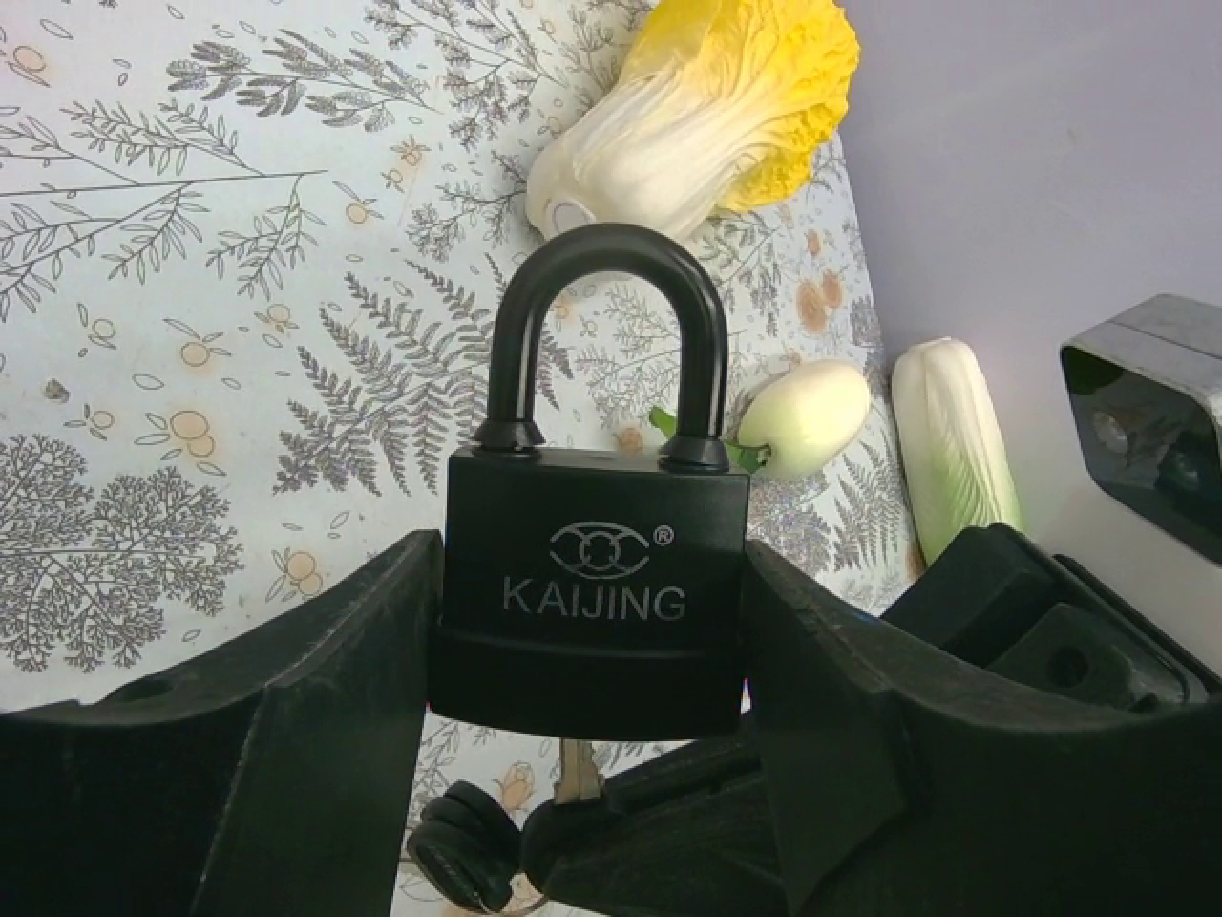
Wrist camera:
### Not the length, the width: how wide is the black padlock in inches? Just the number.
2.0

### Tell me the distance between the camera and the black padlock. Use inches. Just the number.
5.0

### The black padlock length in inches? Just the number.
3.5

